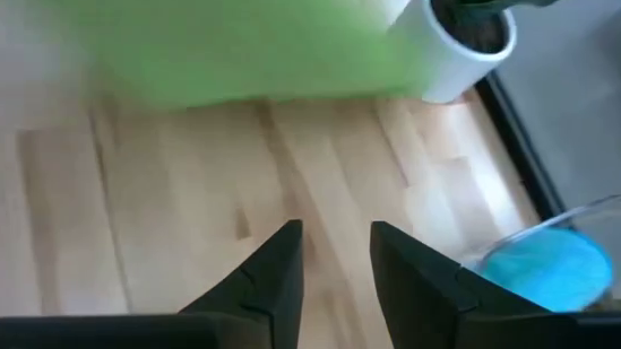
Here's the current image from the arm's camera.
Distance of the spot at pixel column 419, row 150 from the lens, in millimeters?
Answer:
approx. 339 mm
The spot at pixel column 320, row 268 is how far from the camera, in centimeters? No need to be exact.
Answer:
approx. 27 cm
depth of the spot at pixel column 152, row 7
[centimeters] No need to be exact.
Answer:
approx. 31 cm
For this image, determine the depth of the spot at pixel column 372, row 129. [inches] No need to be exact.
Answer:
approx. 13 in
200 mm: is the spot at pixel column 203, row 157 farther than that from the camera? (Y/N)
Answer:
Y
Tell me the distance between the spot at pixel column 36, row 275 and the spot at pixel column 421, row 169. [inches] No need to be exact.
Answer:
approx. 12 in
